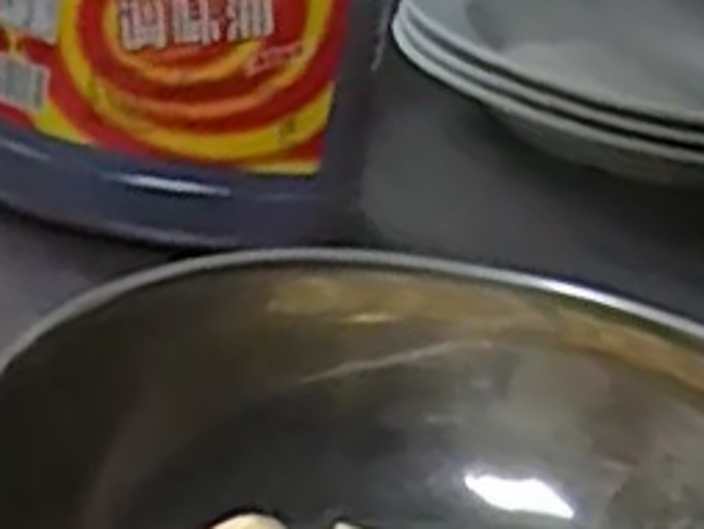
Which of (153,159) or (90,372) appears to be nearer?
(90,372)

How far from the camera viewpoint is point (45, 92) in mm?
723

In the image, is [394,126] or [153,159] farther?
[394,126]

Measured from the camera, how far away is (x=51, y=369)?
1.694 feet

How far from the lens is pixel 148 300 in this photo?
537 mm

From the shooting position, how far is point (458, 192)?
1052mm

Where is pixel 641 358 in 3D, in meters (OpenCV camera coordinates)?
(0.098, 0.031, 0.550)

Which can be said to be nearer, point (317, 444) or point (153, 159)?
point (317, 444)

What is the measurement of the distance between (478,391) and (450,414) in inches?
0.53

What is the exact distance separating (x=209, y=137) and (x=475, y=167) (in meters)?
0.36

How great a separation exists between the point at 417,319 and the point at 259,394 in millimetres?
62

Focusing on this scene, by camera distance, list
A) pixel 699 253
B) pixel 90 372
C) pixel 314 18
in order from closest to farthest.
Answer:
pixel 90 372
pixel 314 18
pixel 699 253

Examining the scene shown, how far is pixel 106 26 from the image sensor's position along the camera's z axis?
69.6 cm

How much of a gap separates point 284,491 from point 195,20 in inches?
9.40

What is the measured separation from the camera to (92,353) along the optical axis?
0.53 meters

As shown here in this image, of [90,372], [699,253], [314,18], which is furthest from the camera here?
[699,253]

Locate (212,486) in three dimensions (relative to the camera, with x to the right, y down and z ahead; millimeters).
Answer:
(-47, 74, 537)

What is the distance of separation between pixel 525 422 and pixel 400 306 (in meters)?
0.06

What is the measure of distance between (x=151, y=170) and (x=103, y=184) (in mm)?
24

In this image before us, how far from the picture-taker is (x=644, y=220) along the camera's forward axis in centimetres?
104.4

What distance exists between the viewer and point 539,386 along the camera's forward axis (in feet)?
1.81

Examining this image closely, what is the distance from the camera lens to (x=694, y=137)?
35.92 inches

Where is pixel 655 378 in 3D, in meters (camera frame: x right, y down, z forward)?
(0.102, 0.038, 0.551)
